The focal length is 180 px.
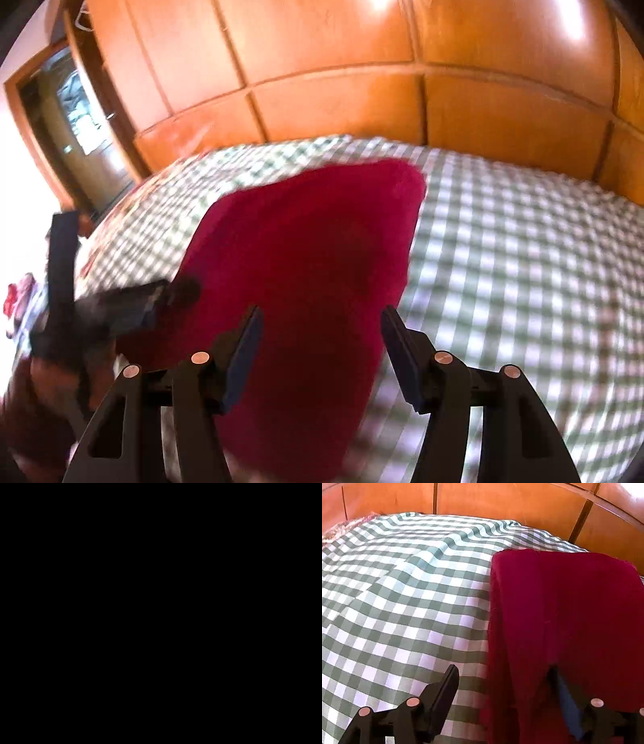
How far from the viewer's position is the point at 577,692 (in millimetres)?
75

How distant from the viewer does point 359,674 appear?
0.137 metres

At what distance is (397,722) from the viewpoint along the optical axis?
0.067 m

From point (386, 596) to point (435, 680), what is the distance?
4.85 inches

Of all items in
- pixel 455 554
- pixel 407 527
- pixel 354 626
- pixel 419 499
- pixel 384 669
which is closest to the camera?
pixel 384 669

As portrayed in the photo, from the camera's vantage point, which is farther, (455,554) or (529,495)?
(529,495)

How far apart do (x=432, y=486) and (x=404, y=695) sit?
48.5cm

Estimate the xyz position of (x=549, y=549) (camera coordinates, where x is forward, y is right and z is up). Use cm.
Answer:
(33.2, 13.4, 13.6)

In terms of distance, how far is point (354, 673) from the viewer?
135mm

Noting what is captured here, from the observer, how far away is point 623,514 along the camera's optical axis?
30.9 cm

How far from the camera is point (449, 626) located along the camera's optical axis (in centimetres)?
18.8

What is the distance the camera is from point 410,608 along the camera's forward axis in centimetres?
19.7

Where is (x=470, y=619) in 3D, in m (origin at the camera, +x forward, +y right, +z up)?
(0.196, -0.013, -0.007)

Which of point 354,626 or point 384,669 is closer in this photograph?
point 384,669

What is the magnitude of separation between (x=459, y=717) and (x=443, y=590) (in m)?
0.149

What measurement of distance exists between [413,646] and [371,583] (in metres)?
0.124

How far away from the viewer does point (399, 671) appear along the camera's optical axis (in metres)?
0.147

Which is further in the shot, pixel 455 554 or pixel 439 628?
pixel 455 554

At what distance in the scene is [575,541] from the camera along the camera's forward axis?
1.383 ft

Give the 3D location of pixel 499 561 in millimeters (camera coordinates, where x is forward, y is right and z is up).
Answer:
(152, 15, 46)

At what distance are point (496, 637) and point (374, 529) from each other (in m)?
0.390

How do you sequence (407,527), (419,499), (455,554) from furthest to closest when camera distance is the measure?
(419,499)
(407,527)
(455,554)

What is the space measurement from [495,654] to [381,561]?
239 mm
